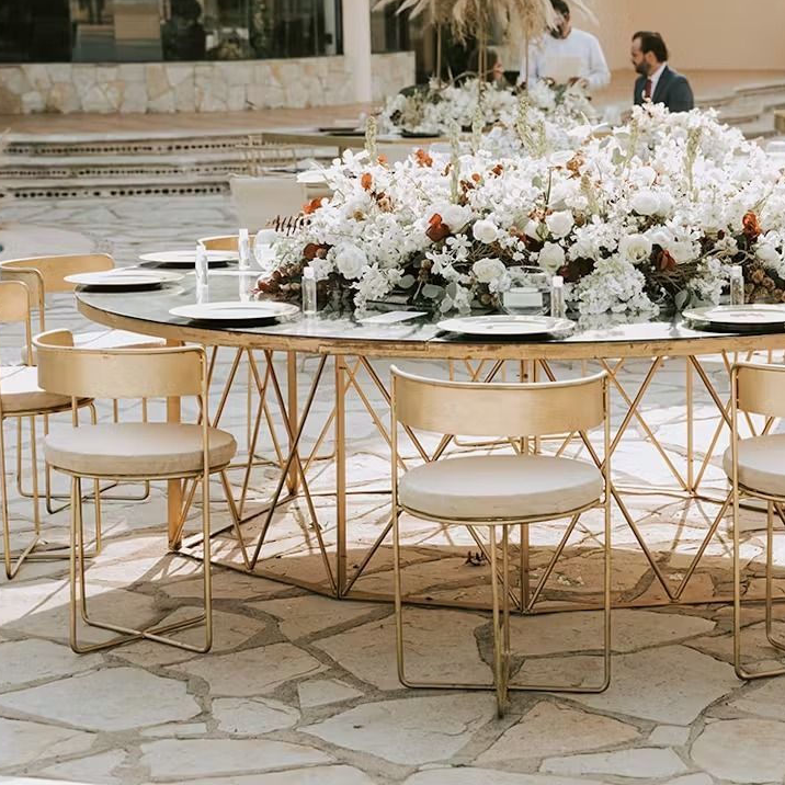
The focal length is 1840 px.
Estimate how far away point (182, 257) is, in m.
5.812
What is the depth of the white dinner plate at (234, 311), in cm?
469.1
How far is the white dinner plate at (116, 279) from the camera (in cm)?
536.7
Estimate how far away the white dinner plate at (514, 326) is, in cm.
443.4
